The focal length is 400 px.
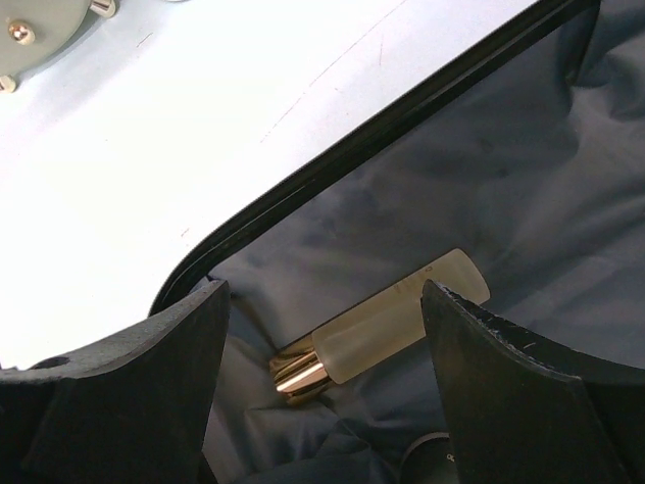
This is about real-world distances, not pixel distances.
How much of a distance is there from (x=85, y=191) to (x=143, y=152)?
7.8cm

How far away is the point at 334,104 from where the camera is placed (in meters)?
0.375

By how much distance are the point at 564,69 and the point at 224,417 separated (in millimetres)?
323

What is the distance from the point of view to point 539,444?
0.068m

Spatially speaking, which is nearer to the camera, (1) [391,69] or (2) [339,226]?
(2) [339,226]

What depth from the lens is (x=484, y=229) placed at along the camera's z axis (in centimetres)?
30.2

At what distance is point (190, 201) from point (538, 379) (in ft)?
1.209

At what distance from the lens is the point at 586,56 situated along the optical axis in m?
0.262

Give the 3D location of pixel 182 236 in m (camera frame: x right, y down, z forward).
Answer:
(-0.135, -0.005, 0.384)

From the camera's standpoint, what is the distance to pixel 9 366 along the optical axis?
401 mm

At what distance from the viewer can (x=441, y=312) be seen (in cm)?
12.6

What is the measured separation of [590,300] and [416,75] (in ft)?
0.771

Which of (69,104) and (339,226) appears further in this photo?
(69,104)

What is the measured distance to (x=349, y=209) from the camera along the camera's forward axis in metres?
0.257

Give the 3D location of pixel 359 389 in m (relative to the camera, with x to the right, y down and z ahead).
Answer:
(0.027, 0.106, 0.285)

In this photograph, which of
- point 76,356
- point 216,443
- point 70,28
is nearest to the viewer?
point 76,356

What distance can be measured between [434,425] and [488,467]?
20.7 centimetres

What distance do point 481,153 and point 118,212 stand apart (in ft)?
1.137

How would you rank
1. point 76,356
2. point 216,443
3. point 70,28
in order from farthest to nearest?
point 70,28
point 216,443
point 76,356

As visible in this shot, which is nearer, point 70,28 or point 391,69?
point 391,69

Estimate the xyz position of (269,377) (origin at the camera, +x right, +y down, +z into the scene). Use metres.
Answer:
(-0.039, 0.099, 0.293)

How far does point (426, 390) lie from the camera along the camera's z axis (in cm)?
27.9

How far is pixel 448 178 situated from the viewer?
0.920 ft
